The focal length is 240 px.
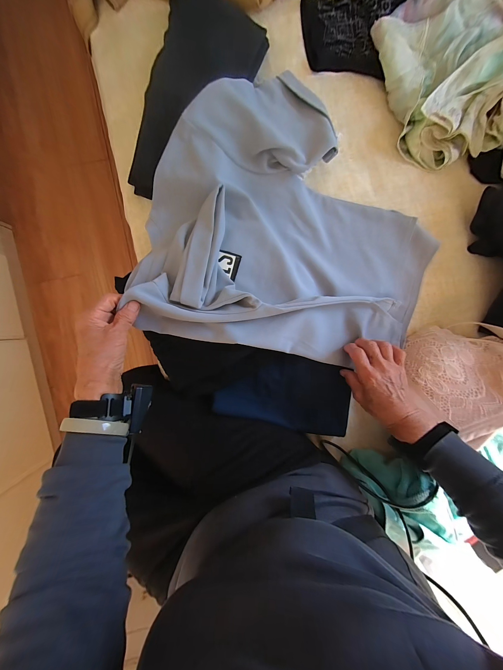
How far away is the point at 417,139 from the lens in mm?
435

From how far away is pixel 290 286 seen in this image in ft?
1.313

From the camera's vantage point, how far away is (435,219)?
459mm

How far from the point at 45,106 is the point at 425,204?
1.262 meters

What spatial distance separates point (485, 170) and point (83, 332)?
73.4cm

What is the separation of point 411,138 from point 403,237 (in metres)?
0.178

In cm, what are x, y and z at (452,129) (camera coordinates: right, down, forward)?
(34.7, -35.5, 40.7)

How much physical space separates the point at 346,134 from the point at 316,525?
63.5cm

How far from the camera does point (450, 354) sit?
41.3 centimetres

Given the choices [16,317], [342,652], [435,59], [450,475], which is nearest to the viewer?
[342,652]

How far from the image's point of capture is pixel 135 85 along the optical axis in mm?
413

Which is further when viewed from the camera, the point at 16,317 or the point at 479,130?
the point at 16,317

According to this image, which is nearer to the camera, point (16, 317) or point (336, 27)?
point (336, 27)

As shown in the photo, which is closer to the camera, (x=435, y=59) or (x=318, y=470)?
(x=318, y=470)

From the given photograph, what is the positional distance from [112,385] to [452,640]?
0.391m

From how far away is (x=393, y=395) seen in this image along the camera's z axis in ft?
1.210

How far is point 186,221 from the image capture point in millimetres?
376

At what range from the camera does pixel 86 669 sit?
0.192m

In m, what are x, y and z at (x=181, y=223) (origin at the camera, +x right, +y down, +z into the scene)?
(-0.113, -0.180, 0.379)

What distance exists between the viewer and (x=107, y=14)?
1.368 ft

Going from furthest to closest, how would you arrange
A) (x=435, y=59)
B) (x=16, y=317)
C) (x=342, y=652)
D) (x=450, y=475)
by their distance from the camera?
1. (x=16, y=317)
2. (x=435, y=59)
3. (x=450, y=475)
4. (x=342, y=652)

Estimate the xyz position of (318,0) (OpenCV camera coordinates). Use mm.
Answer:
(118, -591, 416)

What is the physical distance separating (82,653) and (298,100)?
0.742m
